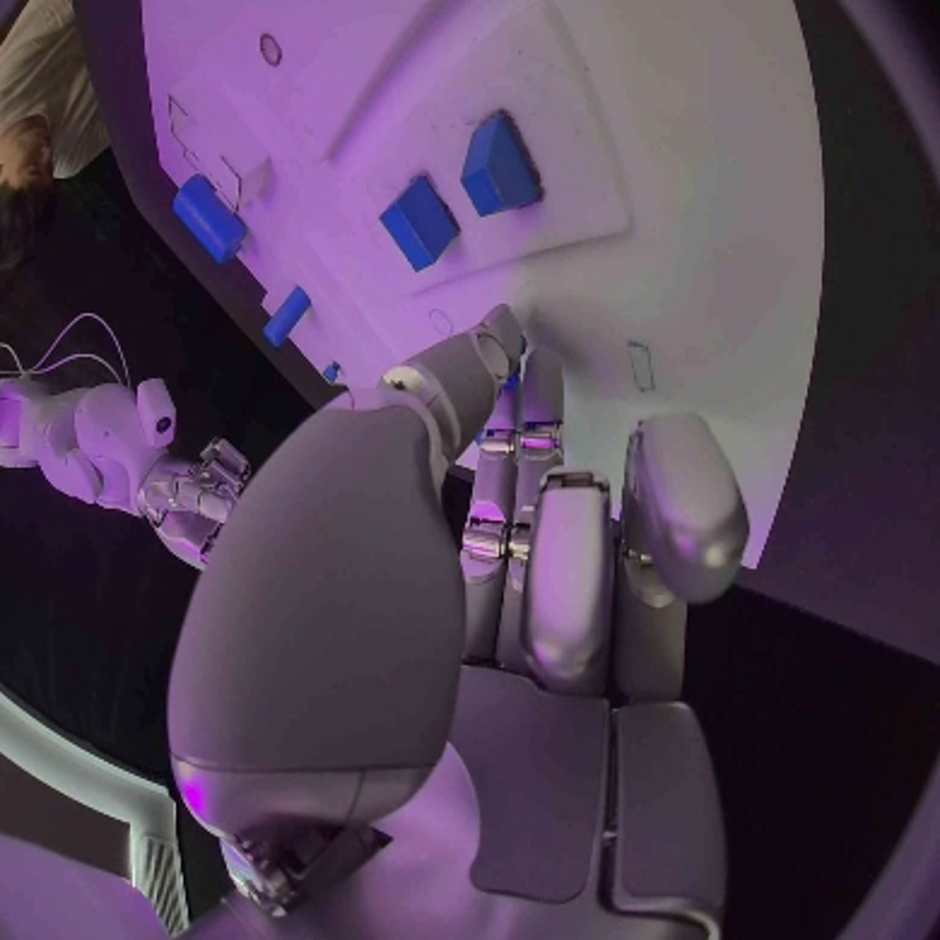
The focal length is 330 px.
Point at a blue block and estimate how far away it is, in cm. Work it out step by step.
Position in the image: (418, 220)
Endpoints: (402, 197), (440, 252)
Size in the image = √((440 - 402)² + (252 - 197)²) = 67 px
Actual size ≈ 2.0 cm
Distance = focal length × actual size / size in the image = 330 × 2.0 / 67 = 9.9 cm
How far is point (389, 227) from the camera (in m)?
0.100
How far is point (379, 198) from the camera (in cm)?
11.5
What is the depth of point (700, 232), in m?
0.061
